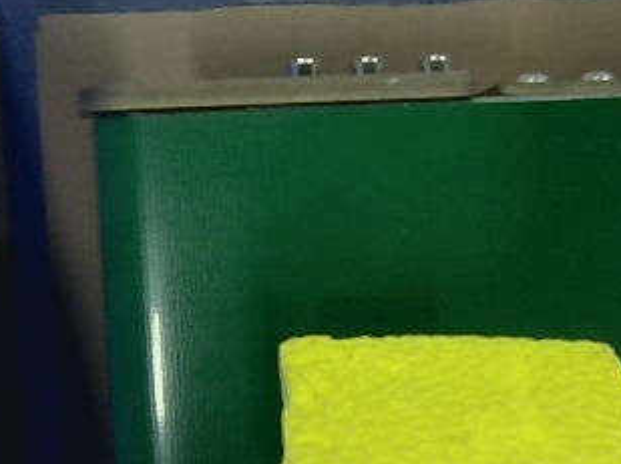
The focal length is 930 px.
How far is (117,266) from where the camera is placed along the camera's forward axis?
0.634ft

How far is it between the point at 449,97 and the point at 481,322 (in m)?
0.047

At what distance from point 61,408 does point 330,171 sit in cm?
12.1

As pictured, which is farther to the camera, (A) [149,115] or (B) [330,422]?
(A) [149,115]

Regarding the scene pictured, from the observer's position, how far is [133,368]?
194 millimetres

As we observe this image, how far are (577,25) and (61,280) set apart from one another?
0.160m

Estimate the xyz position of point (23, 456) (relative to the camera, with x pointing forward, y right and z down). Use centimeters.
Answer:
(26.5, -7.9, 6.2)

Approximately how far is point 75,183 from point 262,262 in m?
0.090

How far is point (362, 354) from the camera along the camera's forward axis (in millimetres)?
153

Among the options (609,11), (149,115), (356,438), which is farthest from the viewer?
(609,11)

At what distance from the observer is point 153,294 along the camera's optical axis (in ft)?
0.628

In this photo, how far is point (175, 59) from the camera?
0.258 meters

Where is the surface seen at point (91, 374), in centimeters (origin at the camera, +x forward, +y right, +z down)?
(26.4, -6.0, 4.0)

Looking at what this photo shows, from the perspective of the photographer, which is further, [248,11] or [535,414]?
[248,11]

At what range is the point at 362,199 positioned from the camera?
0.190 metres

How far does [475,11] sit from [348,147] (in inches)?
3.55

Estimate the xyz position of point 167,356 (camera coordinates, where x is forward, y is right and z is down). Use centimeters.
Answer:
(19.2, -2.9, 2.5)

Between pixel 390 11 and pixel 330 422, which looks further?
pixel 390 11

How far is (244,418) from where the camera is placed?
0.193 m

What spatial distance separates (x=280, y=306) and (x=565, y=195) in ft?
0.208

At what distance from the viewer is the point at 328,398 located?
14.2 centimetres

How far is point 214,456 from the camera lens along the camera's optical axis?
0.636 feet

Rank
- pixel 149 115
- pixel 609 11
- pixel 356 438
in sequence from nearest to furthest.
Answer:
pixel 356 438 < pixel 149 115 < pixel 609 11
